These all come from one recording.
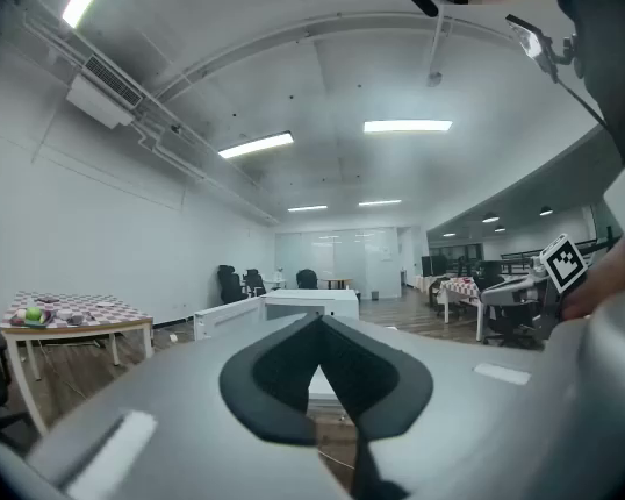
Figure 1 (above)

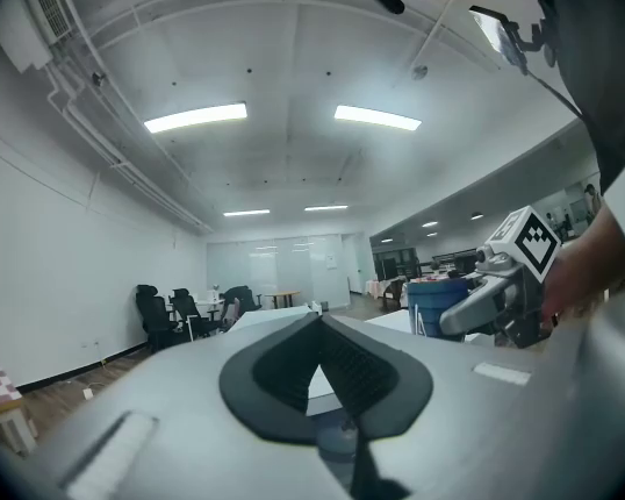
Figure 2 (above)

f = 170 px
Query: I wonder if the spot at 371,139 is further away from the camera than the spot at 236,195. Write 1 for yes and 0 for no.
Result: 0
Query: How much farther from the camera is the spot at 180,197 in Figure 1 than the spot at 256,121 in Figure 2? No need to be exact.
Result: 0.4 metres
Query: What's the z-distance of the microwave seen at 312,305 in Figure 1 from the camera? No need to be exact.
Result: 0.8 metres
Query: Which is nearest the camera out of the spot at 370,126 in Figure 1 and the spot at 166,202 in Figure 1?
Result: The spot at 370,126 in Figure 1
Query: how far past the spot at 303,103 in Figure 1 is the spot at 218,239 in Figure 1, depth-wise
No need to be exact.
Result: 1.8 metres
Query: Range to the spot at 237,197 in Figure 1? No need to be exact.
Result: 4.0 metres
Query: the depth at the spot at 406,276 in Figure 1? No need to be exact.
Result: 6.0 metres
